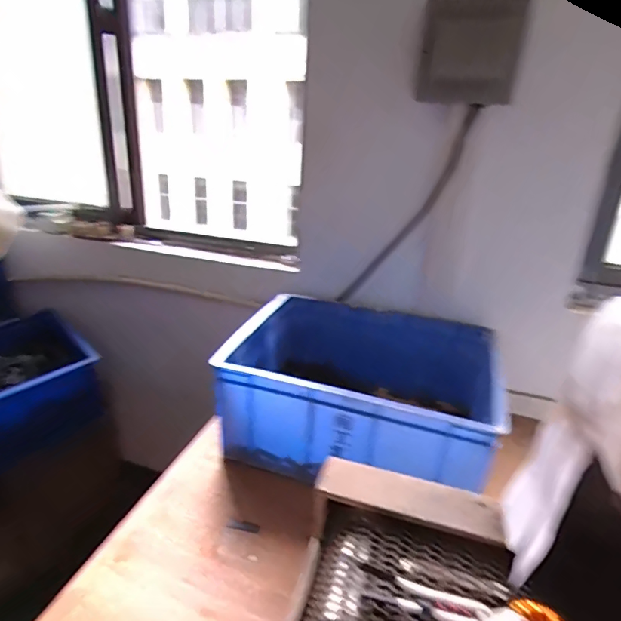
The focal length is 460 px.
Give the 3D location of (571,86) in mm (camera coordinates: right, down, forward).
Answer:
(527, -454, 933)

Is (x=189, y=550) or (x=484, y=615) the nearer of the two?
(x=484, y=615)

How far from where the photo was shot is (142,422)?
1778 mm

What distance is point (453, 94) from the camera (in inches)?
36.67

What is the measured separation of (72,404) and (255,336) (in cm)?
100.4

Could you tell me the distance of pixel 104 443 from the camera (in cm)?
176.0

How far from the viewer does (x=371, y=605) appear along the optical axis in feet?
1.621

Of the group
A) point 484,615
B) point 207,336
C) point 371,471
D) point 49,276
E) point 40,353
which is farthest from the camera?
point 207,336

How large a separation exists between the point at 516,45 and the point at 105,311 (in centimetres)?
131.3

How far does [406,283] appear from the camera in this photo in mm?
1169

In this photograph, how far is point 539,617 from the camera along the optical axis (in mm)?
433

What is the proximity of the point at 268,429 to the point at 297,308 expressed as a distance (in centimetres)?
36.5

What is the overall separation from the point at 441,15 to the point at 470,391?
830mm

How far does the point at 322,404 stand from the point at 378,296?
0.421 metres

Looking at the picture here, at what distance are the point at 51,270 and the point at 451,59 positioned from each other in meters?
1.144

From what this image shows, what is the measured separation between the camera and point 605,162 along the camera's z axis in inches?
39.56

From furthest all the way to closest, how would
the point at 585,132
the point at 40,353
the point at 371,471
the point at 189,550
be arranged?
the point at 40,353
the point at 585,132
the point at 189,550
the point at 371,471

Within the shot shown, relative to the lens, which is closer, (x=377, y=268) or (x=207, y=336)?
(x=377, y=268)

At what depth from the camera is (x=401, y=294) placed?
1184mm

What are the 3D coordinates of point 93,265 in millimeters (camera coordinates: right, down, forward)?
(-633, -132, 1308)

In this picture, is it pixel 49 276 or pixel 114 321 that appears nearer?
pixel 49 276

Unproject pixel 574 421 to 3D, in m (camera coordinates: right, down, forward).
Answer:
(0.263, 0.111, 0.467)

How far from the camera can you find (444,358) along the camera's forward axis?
1147mm
